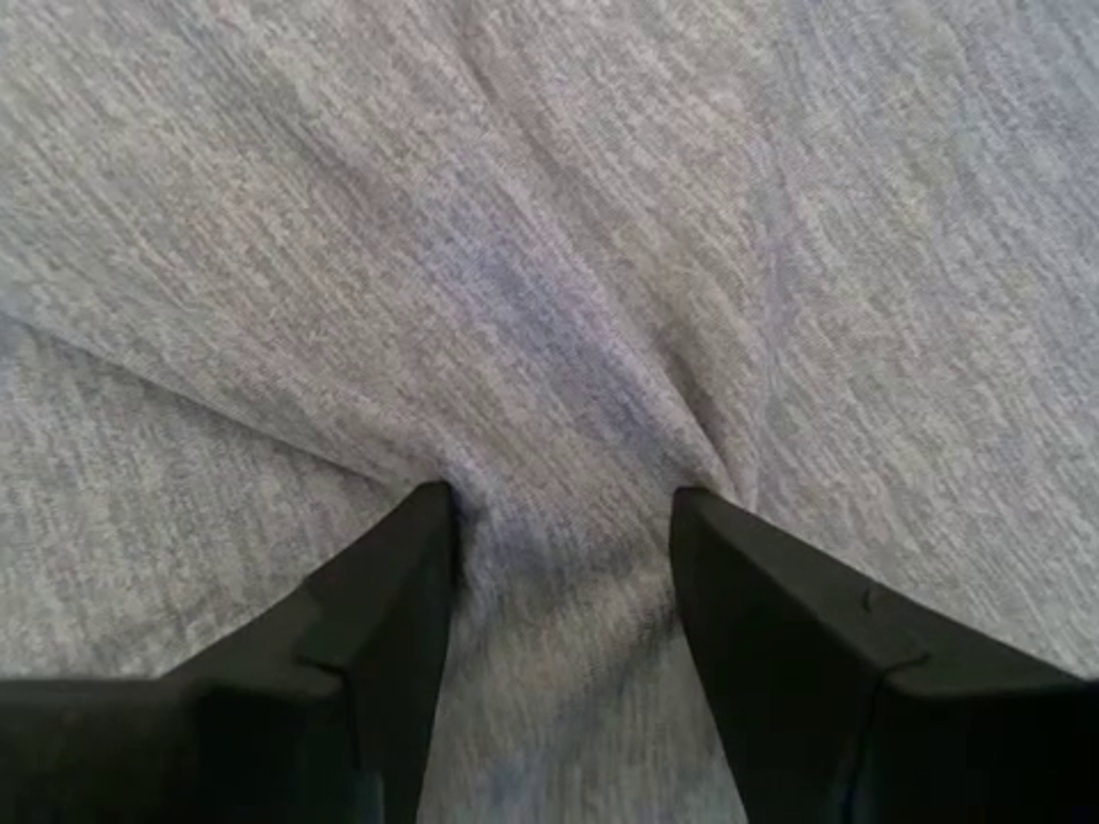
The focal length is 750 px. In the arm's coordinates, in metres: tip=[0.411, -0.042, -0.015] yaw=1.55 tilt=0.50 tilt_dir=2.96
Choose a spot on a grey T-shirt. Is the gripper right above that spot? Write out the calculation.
Grey T-shirt: at (564, 539)
Spot straight below the gripper: (560, 540)
Offset right in the image: about -0.001 m
Offset up in the image: about 0.000 m
Image right, in the arm's axes = (cos(yaw), sin(yaw)) = (cos(1.55), sin(1.55)) = (0.021, 1.000)
Image up, in the arm's axes = (-sin(yaw), cos(yaw)) = (-1.000, 0.021)
Move = offset right * image right + offset up * image up = -0.001 * (0.021, 1.000) + 0.000 * (-1.000, 0.021) = (0.000, -0.001) m
New position = tip + move = (0.411, -0.042) + (0.000, -0.001) = (0.411, -0.043) m
Distance to move = sqrt(0.000^2 + (-0.001)^2) = 0.001 m
Lined up (within 0.02 m)? 0.001 < 0.02, so yes
